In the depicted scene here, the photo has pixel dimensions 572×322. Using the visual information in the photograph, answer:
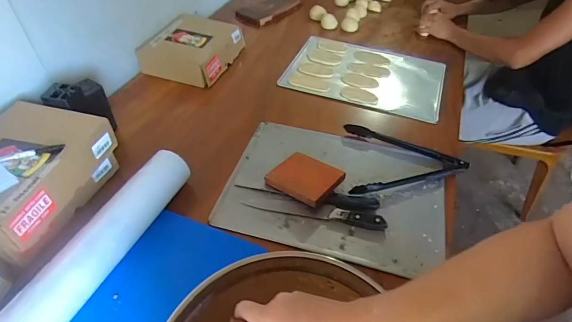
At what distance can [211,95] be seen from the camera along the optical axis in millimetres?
1038

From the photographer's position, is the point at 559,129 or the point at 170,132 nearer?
the point at 170,132

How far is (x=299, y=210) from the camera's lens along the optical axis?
28.90 inches

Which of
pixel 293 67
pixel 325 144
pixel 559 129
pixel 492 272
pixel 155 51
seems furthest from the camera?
pixel 559 129

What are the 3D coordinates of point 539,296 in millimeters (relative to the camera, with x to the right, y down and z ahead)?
(230, 123, 327)

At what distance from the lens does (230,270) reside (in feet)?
1.533

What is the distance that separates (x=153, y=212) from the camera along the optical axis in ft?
2.198

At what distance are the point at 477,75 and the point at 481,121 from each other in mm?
296

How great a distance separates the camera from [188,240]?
0.667m

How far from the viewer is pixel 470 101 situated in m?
1.404

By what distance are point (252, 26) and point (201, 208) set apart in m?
0.861

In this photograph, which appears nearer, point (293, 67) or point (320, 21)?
point (293, 67)

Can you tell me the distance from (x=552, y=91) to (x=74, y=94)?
4.629ft

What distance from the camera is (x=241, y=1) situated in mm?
1379

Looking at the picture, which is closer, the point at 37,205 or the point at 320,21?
the point at 37,205

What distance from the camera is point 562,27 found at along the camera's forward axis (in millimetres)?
1064

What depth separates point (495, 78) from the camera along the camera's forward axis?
1.410 metres

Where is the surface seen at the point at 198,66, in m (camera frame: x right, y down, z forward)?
(-0.253, -0.272, 1.038)

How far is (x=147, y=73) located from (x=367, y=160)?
2.243ft

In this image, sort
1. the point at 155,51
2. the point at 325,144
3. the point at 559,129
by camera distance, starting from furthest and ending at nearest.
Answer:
1. the point at 559,129
2. the point at 155,51
3. the point at 325,144

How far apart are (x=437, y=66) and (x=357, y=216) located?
0.723 m

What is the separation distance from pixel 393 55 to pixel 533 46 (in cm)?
40.7

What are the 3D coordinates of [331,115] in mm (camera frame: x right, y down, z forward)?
(132, -133, 1055)
